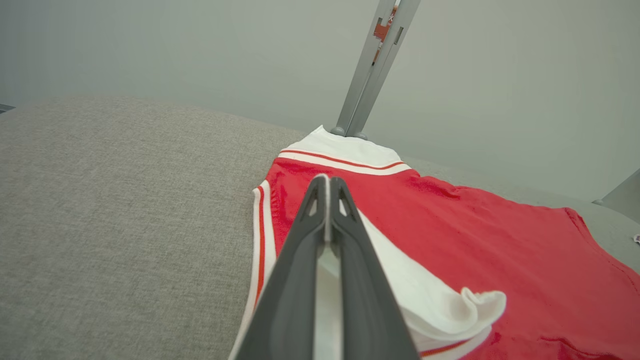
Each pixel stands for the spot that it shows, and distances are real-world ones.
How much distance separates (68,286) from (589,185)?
1217 mm

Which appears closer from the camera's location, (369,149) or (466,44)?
(369,149)

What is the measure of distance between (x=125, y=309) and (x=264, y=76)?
0.533m

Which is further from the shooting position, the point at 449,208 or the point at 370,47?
the point at 370,47

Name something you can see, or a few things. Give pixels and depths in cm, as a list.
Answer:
- grey metal post (371, 69): 55.6 cm

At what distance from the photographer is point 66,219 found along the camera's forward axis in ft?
0.497

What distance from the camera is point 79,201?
0.163 m

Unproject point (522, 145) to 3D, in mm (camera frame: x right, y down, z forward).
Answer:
(571, -75, 665)

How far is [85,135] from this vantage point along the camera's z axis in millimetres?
216

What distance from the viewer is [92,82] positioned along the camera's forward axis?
569 mm

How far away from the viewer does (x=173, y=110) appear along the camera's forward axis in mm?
291

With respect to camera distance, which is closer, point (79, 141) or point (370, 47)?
point (79, 141)

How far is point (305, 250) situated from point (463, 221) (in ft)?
0.791

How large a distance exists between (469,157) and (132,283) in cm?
78.1

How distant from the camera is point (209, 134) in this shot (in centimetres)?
26.3

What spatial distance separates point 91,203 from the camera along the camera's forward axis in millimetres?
165

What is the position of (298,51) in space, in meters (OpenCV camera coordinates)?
(-0.047, -0.266, 0.532)

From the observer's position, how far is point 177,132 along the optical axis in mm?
252
